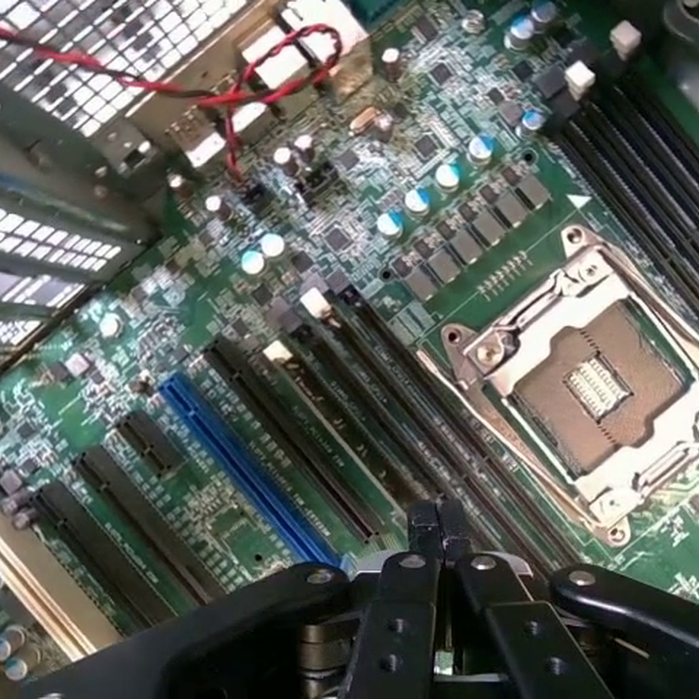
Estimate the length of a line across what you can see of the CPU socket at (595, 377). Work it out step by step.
Physical size ≈ 8.3 cm
Edge pixels: (525, 297), (678, 472)
Apparent size = sqrt((678 - 525)^2 + (472 - 297)^2) = 232 px
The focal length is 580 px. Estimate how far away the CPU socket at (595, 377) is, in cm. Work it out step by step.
Distance = focal length * physical size / apparent size = 580 * 8.3 / 232 = 20.8 cm
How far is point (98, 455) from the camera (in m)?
0.202
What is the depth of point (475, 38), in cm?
20.4
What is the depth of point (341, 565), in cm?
20.2
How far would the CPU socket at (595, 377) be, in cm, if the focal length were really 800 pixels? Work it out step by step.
Distance = focal length * physical size / apparent size = 800 * 8.3 / 232 = 28.6 cm
